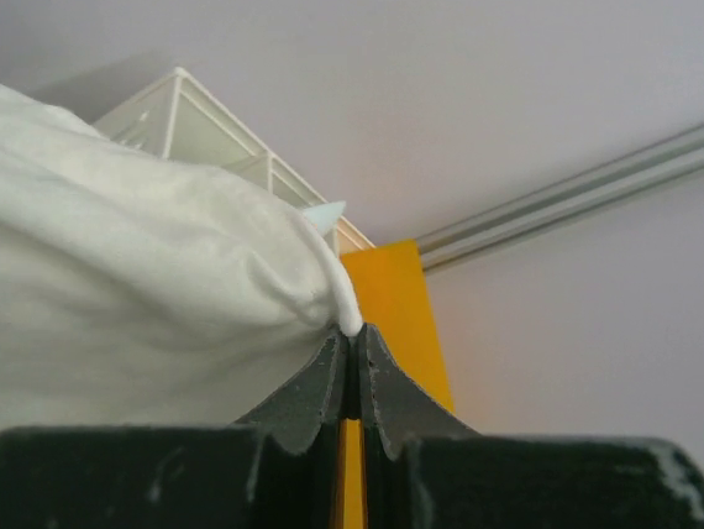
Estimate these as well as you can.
Prompt: Compare the depth of the point at column 257, row 4 and the point at column 373, row 267. Which is farther?
Response: It's the point at column 373, row 267.

Prompt: Let me know the depth of the point at column 471, row 22. Answer in millimetres. Roughly is fine.
Response: 298 millimeters or so.

Prompt: Which is closer to where the photo was taken from, the point at column 419, row 25 or the point at column 582, row 412?
Response: The point at column 419, row 25 is nearer.

Prompt: What's the camera's distance to the point at column 257, row 498? Answer in millimetres. Roughly is fine.
Response: It's roughly 31 millimeters from the lens.

